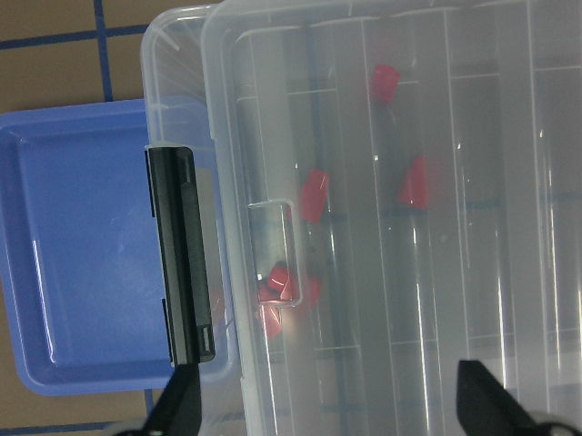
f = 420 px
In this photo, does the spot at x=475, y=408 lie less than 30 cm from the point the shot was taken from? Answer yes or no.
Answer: yes
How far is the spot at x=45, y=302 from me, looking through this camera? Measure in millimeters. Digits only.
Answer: 514
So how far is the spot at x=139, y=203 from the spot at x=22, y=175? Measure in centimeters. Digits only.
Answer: 14.2
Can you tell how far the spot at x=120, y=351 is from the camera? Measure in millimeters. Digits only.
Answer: 520
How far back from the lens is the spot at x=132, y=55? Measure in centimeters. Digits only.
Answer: 48.6
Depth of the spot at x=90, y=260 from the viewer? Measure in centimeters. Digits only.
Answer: 50.8
